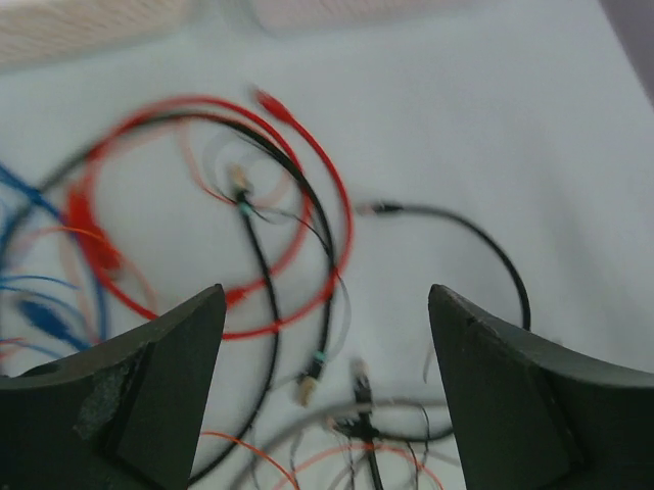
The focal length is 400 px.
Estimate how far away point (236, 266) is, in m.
0.331
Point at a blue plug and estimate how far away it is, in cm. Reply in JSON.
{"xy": [42, 316], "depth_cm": 27.8}
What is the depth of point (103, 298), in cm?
29.9
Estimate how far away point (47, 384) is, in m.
0.062
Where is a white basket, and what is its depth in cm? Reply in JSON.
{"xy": [37, 28], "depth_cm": 28.1}
